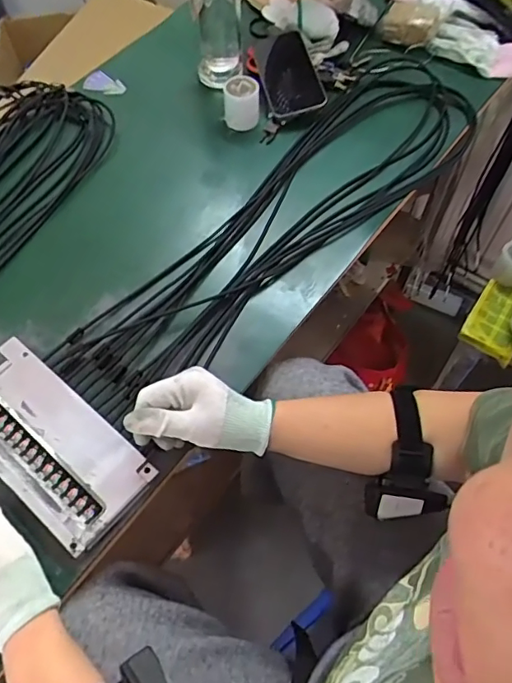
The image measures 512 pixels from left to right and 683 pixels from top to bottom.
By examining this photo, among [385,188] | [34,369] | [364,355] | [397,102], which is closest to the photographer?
[34,369]

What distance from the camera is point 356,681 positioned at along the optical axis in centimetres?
32.7

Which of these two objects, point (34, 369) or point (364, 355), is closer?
point (34, 369)

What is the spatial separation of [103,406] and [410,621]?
341 mm

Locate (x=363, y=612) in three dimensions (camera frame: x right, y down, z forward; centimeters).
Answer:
(10.9, 27.6, 54.7)

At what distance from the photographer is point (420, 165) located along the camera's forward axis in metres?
0.717

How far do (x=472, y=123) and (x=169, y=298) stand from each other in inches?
19.76

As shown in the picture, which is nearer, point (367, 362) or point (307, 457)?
point (307, 457)

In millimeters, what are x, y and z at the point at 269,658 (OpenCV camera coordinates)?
(14, 328, 557)

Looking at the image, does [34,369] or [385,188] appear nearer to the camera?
[34,369]

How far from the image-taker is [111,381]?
1.819 feet

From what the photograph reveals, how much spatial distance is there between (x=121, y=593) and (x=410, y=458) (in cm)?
29.0

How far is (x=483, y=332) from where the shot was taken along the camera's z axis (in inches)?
31.48

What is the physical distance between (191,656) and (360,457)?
236 mm

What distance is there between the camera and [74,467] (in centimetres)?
49.7

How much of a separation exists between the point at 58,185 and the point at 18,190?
0.049 m

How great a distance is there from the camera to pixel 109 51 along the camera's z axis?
1514 mm

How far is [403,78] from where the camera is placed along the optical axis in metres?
0.790

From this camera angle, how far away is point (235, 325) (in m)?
0.587

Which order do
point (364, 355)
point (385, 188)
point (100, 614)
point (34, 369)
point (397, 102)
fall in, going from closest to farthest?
point (100, 614) < point (34, 369) < point (385, 188) < point (397, 102) < point (364, 355)

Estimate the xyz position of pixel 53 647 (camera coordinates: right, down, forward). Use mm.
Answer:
(-151, 227, 400)

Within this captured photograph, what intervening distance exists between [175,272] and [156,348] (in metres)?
0.094

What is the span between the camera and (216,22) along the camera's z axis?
742 mm
